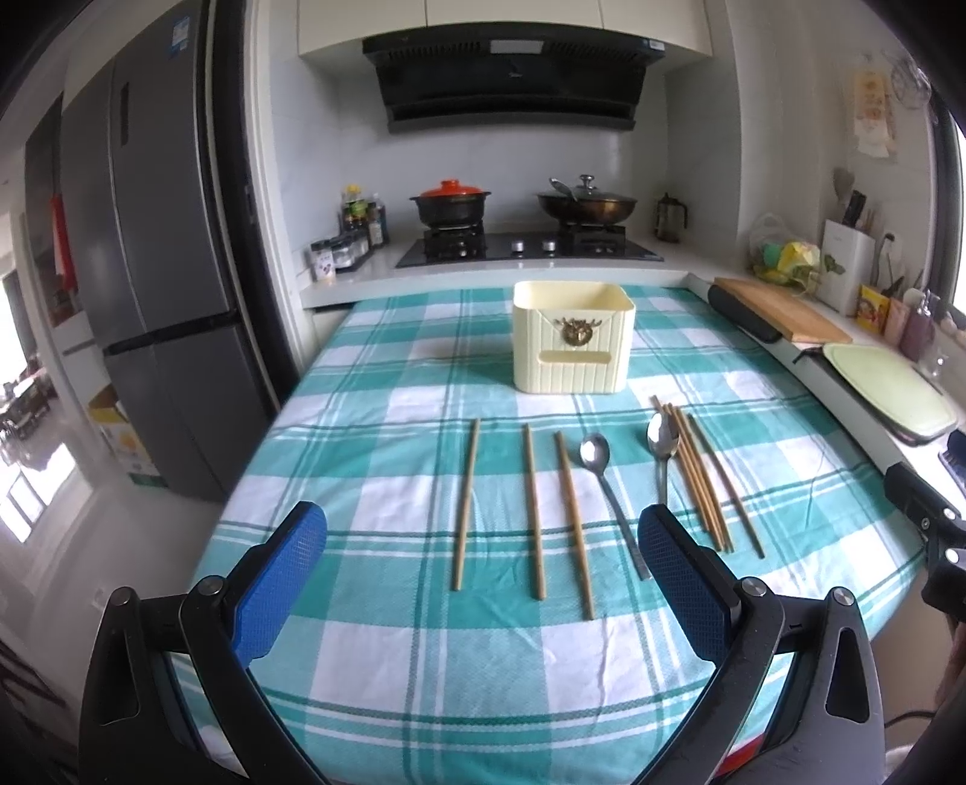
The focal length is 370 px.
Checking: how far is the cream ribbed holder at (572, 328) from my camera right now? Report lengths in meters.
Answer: 0.45 m
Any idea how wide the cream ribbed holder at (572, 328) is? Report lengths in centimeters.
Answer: 16 cm
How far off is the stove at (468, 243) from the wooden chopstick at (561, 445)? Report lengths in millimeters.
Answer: 831 mm
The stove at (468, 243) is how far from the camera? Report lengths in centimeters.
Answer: 105 cm
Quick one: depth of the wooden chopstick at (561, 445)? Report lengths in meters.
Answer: 0.42 m
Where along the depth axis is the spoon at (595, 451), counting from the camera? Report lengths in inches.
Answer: 15 in
